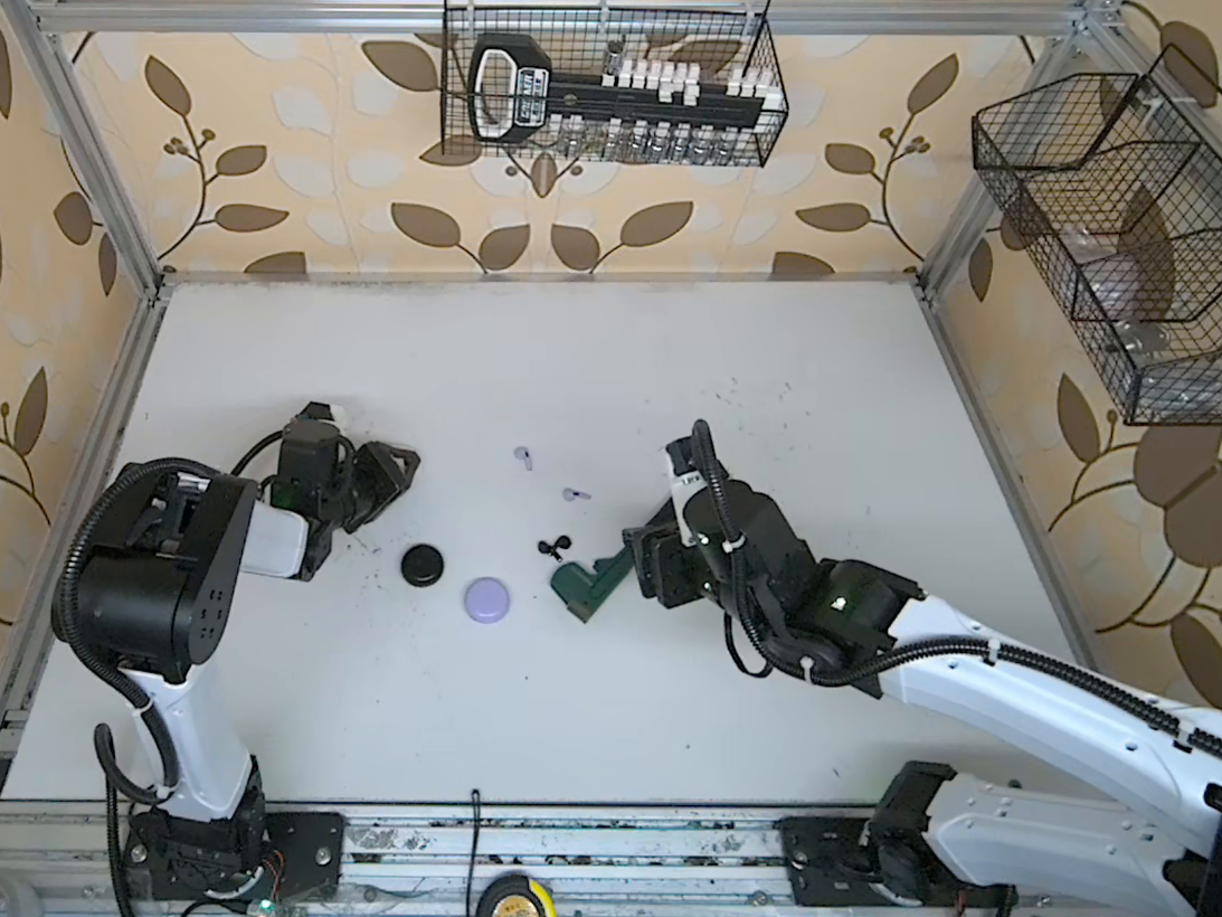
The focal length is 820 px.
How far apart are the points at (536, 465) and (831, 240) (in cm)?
56.4
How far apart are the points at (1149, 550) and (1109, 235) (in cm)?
33.6
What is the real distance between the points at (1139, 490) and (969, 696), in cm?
55.4
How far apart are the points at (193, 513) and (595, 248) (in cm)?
79.2
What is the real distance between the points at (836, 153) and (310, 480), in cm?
80.3
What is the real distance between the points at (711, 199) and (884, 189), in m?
0.235
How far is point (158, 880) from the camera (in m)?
0.726
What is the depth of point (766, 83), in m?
0.832
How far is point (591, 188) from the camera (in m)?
1.135
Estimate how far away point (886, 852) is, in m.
0.662
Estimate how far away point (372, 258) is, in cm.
123.5
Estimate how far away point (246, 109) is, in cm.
104.4
